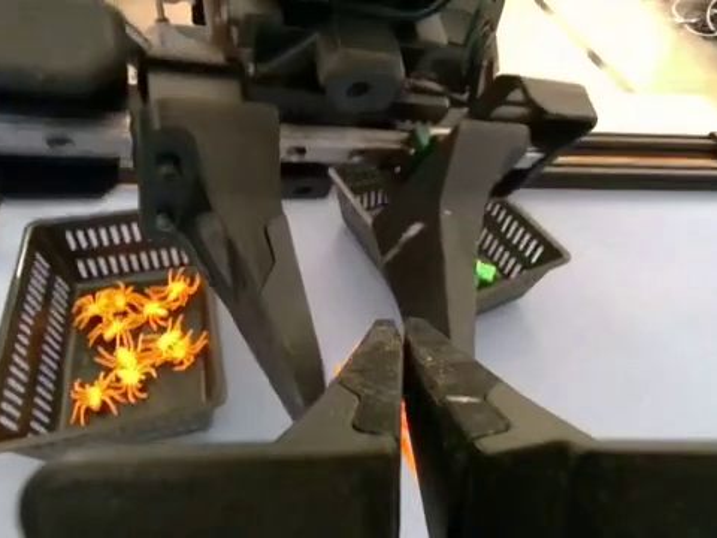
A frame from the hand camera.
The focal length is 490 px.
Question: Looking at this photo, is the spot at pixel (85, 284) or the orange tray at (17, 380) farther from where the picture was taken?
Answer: The spot at pixel (85, 284), I'd say.

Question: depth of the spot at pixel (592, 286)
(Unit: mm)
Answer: That's 381 mm.

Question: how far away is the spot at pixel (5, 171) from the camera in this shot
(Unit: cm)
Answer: Somewhere near 12.2 cm.

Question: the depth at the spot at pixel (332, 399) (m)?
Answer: The depth is 0.069 m.

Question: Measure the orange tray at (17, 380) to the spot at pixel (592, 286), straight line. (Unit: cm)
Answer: Estimated: 38.5 cm.

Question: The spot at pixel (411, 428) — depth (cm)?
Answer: Depth: 9.1 cm.

